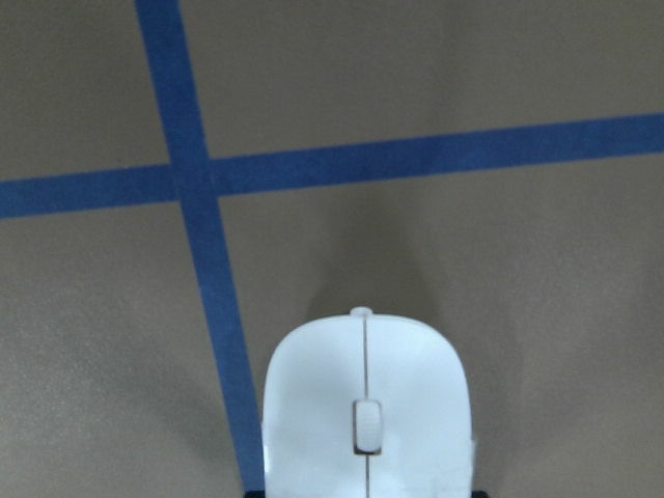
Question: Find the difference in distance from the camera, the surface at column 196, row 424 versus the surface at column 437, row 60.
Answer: 3.9 centimetres

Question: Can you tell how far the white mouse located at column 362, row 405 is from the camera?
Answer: 12.7 centimetres

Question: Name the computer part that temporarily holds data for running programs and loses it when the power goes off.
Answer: RAM (random-access memory)

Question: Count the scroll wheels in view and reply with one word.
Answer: One

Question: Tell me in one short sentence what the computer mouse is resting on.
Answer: The mouse is on a grey surface marked with blue lines.

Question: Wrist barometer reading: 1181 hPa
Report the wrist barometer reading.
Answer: 1181 hPa

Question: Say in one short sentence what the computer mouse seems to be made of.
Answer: The mouse seems to be made of smooth plastic.

